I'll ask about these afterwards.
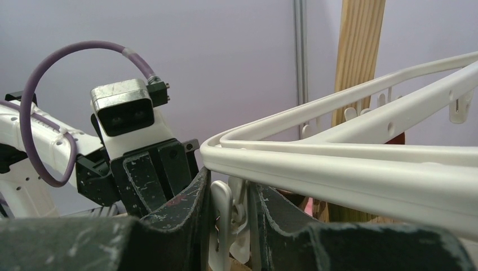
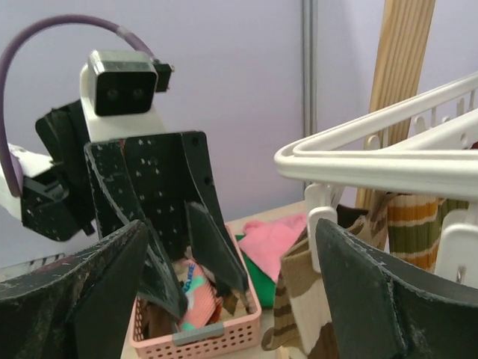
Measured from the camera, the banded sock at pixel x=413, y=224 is 32 centimetres away.
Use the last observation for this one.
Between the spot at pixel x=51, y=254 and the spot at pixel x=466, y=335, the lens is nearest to the spot at pixel x=466, y=335.
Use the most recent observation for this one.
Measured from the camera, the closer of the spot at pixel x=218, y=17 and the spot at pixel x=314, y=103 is the spot at pixel x=218, y=17.
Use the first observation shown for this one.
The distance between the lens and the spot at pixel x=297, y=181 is 9 centimetres.
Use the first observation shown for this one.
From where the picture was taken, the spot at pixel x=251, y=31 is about 78 centimetres away.
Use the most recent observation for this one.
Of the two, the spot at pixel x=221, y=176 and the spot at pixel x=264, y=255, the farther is the spot at pixel x=221, y=176.
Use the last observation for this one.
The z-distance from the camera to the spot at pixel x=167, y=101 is 79 centimetres.
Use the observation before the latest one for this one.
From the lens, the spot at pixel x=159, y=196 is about 20 centimetres away.
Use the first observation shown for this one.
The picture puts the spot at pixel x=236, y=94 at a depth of 83 centimetres.
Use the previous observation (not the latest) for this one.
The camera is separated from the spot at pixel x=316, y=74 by 80 centimetres.
